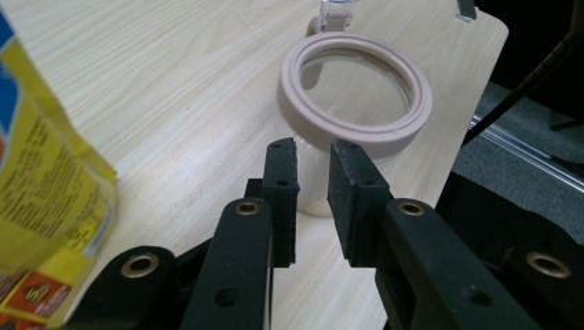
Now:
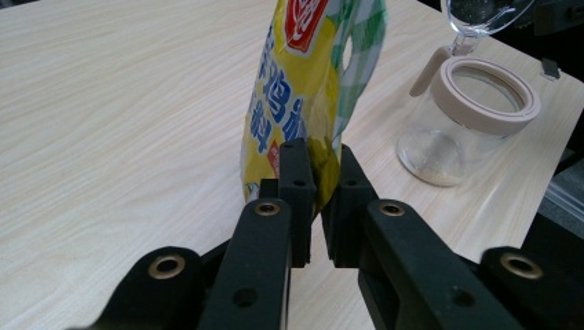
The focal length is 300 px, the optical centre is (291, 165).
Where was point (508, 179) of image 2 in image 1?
[413, 151]
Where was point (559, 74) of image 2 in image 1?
[476, 14]
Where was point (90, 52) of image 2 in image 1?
out of view
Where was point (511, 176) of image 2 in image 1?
[416, 147]
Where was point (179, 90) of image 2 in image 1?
out of view
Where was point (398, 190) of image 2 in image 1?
hidden
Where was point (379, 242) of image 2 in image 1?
on the gripper
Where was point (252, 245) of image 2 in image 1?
on the gripper
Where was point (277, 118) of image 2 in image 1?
out of view
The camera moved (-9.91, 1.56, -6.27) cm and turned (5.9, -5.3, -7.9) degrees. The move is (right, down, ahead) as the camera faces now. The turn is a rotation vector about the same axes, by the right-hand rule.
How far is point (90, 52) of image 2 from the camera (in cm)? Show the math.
In image 1: out of view, so can't triangulate
Depth ≈ 34.0 cm
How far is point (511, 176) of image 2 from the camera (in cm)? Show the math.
In image 1: (416, 147)
Lens distortion: small
With the camera's turn undone = (416, 147) rotated by (-5.9, 5.3, 7.9) degrees = (449, 198)
Disparity in x = 449 - 511 = -62 px
Pixels from centre = 449 - 291 = 158 px
Depth = (focal length × move right - pixels from centre × move ahead) / disparity = (300 × (-9.91) - 158 × (-6.27)) / (-62) = (-2973 - (-990.66)) / (-62) = -1982.34 / (-62) = 32.0 cm
